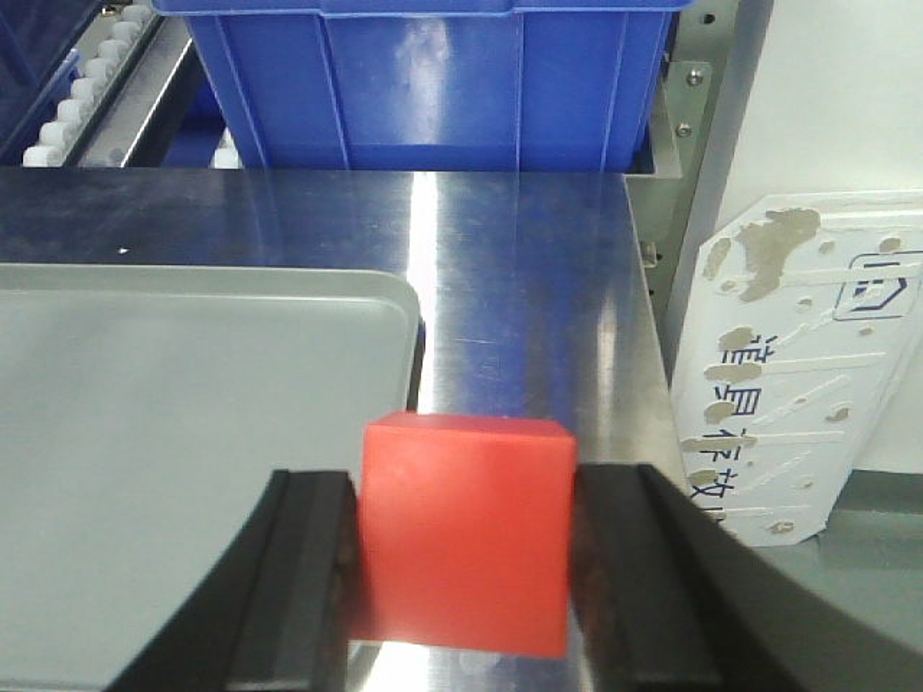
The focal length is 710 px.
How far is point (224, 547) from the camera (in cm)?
32.0
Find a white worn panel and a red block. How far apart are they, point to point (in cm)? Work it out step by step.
White worn panel: at (808, 374), depth ~ 96.0 cm
Red block: at (462, 528), depth ~ 10.5 cm
Difference in the image plane ~ 46.4 cm
Depth difference = 96.0 - 10.5 = 85.5 cm
Straight-line distance = sqrt(difference in the image plane**2 + depth difference**2) = sqrt(46.4**2 + 85.5**2) = 97.3 cm
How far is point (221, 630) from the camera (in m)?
0.077
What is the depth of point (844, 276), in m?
0.859
